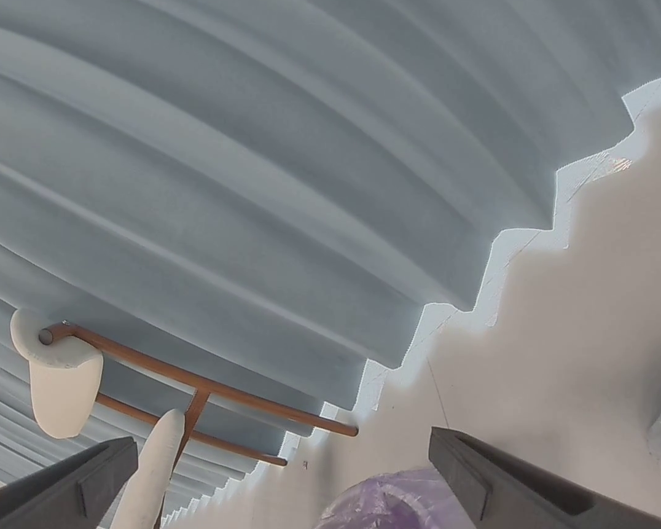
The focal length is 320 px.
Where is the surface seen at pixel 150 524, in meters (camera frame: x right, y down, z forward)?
(-0.256, 0.384, 0.335)

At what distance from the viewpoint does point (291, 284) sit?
1.936 feet

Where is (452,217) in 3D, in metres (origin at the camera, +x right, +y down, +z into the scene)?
(0.221, -0.086, 0.570)

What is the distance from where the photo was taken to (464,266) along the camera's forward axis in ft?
1.924

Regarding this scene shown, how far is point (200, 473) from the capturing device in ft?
3.394

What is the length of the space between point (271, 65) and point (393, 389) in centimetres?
67.7

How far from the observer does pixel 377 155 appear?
505 millimetres

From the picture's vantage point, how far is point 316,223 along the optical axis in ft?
1.807

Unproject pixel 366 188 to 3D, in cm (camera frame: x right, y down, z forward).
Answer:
(5.8, -11.9, 50.7)

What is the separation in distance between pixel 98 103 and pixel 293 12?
32.7cm

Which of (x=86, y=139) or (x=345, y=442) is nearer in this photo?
(x=86, y=139)

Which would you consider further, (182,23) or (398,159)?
(398,159)

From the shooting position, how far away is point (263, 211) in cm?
56.1

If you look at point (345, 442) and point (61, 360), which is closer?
point (61, 360)

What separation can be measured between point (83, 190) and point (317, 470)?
0.841 metres

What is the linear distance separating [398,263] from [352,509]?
0.377 metres

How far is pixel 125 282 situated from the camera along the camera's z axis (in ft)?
1.862

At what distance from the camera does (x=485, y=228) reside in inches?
23.12

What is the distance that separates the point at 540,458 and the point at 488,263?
36.1 centimetres

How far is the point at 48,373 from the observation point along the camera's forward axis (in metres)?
0.521

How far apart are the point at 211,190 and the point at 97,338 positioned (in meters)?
0.373
